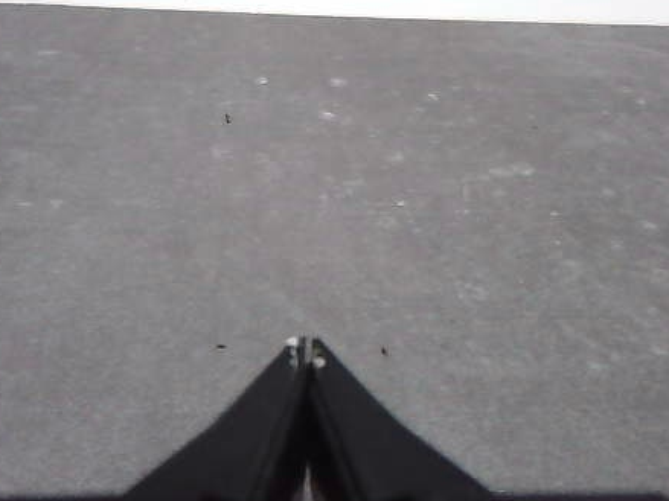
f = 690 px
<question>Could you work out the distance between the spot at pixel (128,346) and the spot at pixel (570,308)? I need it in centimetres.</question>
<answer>roughly 21.6 cm</answer>
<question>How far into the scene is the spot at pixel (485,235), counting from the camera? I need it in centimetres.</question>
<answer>roughly 40.7 cm</answer>
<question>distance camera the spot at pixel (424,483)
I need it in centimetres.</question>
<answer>roughly 8.3 cm</answer>
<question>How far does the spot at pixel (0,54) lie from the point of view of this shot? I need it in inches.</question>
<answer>roughly 23.0 in</answer>
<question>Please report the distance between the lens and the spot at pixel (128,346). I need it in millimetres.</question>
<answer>roughly 305 mm</answer>
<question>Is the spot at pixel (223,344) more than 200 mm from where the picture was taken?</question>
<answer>yes</answer>
